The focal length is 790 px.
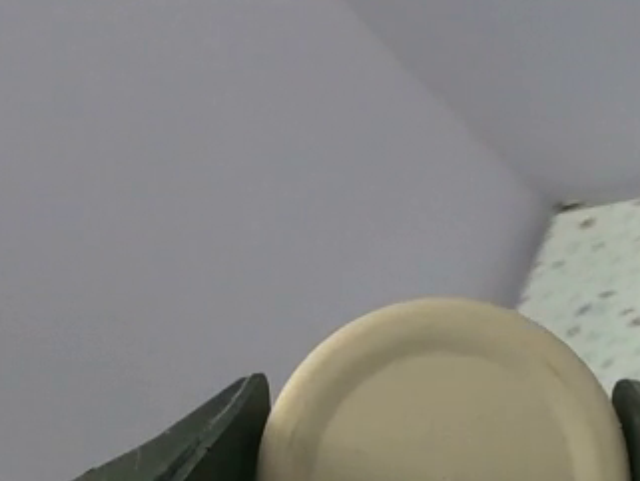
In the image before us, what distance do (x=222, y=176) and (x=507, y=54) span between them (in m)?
0.303

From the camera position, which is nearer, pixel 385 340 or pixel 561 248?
pixel 385 340

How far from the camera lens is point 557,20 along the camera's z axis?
2.294 ft

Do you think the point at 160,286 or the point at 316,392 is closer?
the point at 316,392

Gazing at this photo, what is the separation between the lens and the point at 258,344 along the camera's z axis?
773mm

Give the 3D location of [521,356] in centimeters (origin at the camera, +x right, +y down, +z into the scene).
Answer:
(3.3, 1.9, 12.4)

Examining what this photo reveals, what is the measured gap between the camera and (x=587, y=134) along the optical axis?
81.1 centimetres

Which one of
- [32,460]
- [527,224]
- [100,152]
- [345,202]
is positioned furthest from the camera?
[527,224]

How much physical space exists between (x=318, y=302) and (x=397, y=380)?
685 millimetres

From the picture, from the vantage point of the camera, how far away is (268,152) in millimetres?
800

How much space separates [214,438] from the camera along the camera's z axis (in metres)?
0.114

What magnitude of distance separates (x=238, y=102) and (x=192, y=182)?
94 millimetres

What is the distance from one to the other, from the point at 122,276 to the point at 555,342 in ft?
2.071

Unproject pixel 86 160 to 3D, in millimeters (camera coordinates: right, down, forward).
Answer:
(-196, -67, 720)

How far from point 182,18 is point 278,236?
21.9 centimetres

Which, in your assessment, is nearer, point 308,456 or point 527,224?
point 308,456

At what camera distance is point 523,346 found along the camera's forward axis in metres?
0.124

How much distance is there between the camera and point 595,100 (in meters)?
0.761

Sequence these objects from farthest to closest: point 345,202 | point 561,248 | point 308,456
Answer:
1. point 561,248
2. point 345,202
3. point 308,456

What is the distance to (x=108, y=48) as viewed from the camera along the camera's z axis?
0.739 meters

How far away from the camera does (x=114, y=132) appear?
734 millimetres

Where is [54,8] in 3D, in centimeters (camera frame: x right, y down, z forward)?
(-21.9, -19.3, 72.1)

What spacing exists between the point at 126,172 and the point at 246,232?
120 millimetres
